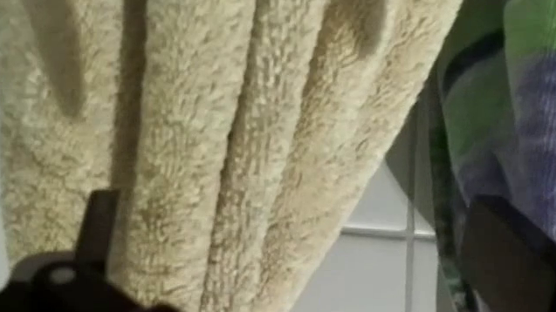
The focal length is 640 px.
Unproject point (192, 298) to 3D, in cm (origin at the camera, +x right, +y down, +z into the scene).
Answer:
(-2.4, 4.1, 18.1)

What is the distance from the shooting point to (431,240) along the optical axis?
288 mm

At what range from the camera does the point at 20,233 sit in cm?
18.0

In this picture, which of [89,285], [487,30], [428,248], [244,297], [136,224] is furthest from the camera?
[428,248]

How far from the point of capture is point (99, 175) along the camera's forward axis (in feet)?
0.58

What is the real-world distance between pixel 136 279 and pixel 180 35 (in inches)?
2.68

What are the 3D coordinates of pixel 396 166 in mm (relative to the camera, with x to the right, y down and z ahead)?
(51, 5, 291)

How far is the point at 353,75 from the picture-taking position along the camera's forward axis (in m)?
0.20

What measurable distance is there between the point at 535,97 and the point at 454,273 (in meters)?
0.08

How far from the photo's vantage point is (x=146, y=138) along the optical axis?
17.2 centimetres

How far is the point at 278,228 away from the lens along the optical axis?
0.690ft

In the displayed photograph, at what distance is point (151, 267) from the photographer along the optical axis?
6.83 inches

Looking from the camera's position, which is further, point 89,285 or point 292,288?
point 292,288

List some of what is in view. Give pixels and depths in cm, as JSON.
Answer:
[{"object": "beige towel", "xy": [211, 82], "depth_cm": 17.3}]

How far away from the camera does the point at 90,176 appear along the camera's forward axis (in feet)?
0.58

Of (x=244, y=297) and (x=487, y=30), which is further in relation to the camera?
(x=487, y=30)

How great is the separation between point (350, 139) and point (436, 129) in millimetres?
63

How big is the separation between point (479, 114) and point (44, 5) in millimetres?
137
